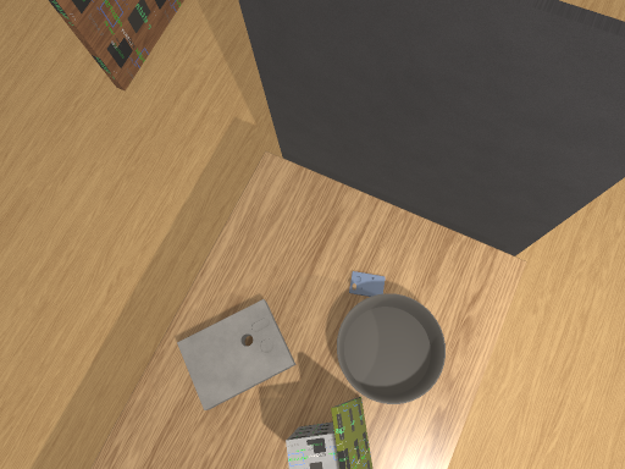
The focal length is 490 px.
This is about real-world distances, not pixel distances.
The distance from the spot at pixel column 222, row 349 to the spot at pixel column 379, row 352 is 32.2 centimetres.
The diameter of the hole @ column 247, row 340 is 2.5 centimetres.
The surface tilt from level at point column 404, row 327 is 0 degrees.
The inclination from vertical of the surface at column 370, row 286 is 89 degrees.
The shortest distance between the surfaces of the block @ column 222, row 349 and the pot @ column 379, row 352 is 9.1 centimetres.
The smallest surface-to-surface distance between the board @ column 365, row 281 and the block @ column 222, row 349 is 16.8 centimetres.
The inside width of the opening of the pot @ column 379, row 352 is 20.2 centimetres.
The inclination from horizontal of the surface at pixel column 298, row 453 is 0 degrees.
